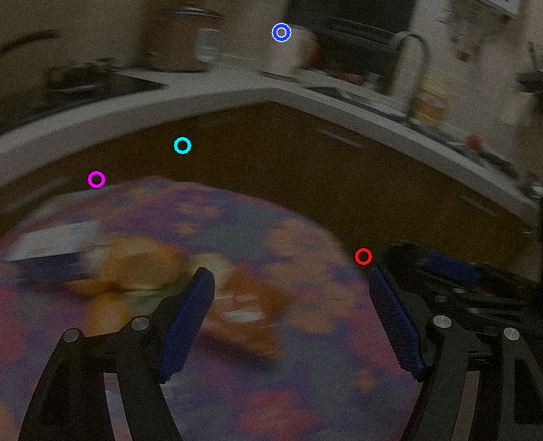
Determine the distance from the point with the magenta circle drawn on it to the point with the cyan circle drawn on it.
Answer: 24.1 cm
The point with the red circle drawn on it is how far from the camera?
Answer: 93.2 cm
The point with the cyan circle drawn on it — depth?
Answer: 59.9 cm
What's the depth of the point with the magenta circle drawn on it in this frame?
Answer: 42.1 cm
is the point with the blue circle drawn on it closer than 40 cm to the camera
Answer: no
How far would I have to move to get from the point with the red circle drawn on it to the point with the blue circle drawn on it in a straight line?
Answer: 93.5 cm
